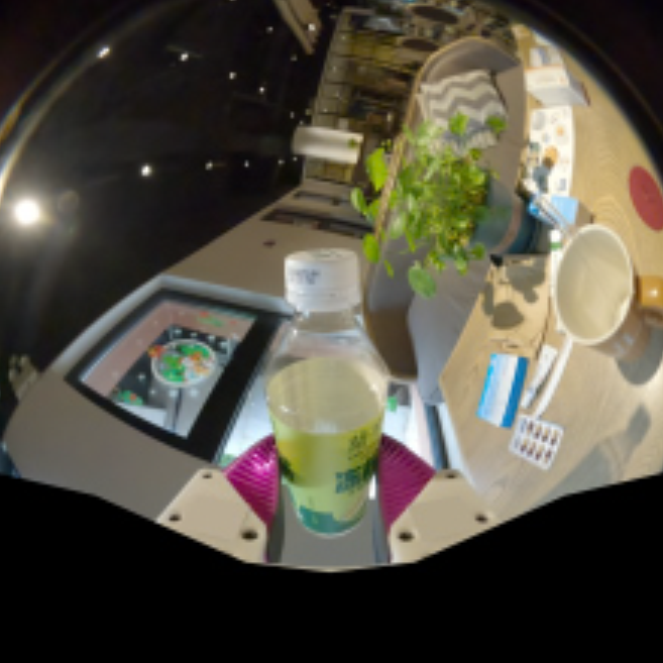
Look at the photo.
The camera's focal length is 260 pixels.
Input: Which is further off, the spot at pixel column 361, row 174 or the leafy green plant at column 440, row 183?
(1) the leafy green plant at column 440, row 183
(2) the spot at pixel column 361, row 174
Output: (2)
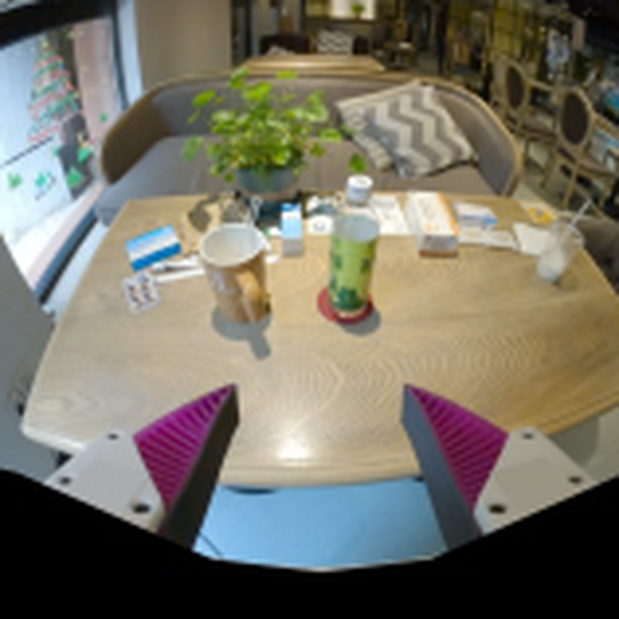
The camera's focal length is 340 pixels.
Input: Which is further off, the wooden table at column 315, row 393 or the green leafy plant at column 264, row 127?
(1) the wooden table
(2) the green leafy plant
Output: (2)
